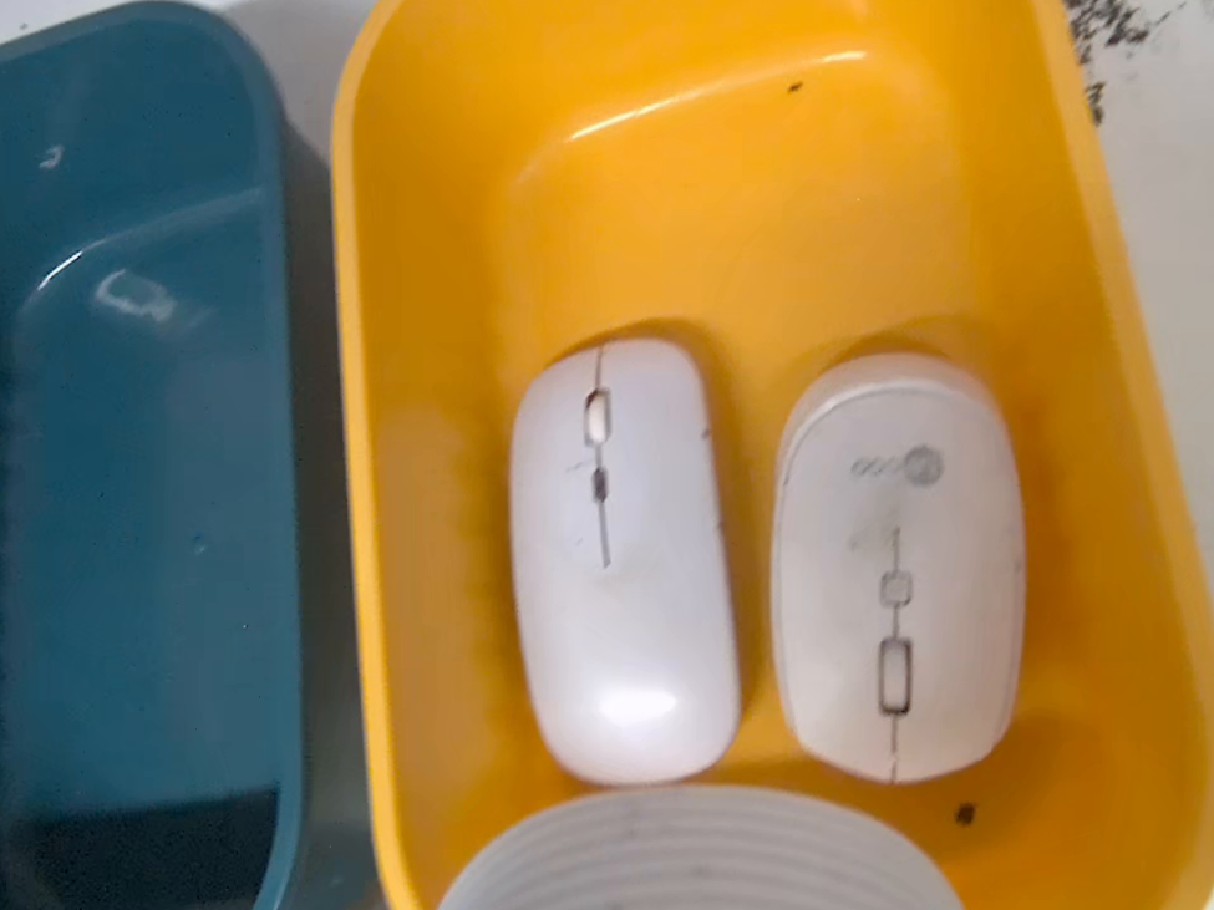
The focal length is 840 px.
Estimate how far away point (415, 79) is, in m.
0.215
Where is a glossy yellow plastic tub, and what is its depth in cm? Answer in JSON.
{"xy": [715, 117], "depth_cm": 24.9}
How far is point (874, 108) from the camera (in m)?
0.239
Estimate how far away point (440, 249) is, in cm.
22.7
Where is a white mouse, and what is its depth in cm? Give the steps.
Location: (615, 481)
Endpoints: (514, 577), (724, 551)
Span in the image = sqrt((724 - 514)**2 + (577 - 551)**2) = 212 px
Real span ~ 5.5 cm
Distance = focal length * real span / span in the image = 840 * 5.5 / 212 = 21.8 cm
